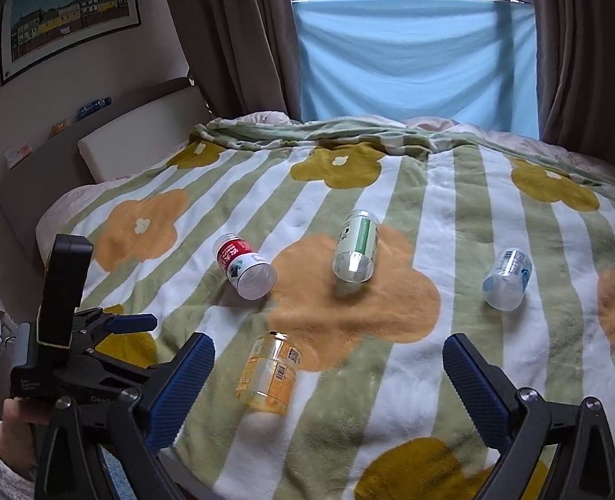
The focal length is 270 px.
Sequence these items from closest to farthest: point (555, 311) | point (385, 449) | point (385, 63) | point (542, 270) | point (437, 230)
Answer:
point (385, 449), point (555, 311), point (542, 270), point (437, 230), point (385, 63)

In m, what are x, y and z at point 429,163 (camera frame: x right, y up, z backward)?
(0.307, 0.224, -0.626)

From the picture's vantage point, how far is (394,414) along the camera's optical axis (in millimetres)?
239

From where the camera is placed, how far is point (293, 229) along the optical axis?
536 mm

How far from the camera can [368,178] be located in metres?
0.622

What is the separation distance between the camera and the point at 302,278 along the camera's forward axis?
1.418ft

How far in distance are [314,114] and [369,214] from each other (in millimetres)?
1010

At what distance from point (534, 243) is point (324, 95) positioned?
1115 millimetres

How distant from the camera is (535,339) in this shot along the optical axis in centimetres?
24.7

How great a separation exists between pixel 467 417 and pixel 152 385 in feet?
0.949

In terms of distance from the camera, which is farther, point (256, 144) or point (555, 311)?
point (256, 144)

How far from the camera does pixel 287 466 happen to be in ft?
0.721

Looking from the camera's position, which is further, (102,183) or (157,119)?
(157,119)

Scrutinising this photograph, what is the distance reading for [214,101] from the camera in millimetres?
1149

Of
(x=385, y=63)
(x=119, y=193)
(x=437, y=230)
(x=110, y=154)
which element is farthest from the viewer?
(x=385, y=63)

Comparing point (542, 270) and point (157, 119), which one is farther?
point (157, 119)

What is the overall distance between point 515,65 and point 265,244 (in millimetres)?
1227

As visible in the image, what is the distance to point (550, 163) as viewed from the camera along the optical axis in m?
0.526

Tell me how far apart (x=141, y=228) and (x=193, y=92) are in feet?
2.852

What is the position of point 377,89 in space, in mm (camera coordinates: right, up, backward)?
(300, 717, -1035)

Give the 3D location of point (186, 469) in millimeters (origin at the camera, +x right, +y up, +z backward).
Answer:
(-149, -254, -221)

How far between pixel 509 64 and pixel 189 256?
4.424 ft

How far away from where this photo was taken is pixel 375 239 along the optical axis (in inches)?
16.27
